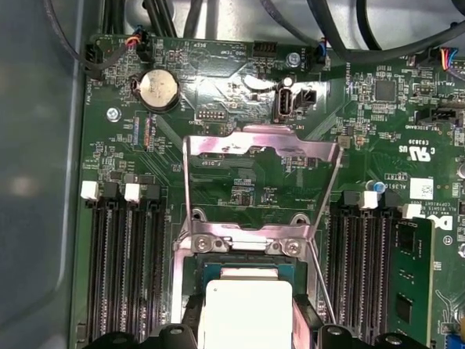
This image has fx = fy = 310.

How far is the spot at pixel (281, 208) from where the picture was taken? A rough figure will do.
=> 165 mm
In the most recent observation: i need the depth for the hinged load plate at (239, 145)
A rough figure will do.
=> 163 mm
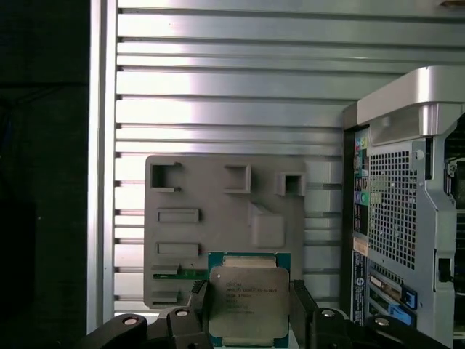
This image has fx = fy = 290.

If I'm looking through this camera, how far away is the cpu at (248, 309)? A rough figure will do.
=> 152 mm
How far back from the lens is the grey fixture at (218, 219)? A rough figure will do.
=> 389 mm
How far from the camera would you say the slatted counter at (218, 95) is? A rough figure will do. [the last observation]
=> 395 mm
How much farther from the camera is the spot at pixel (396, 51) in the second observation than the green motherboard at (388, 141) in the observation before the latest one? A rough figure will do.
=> 230 mm
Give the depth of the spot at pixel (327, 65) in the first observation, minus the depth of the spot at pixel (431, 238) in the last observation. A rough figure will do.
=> -67 mm
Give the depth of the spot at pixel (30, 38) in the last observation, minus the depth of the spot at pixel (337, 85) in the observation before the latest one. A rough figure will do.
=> 1015 mm
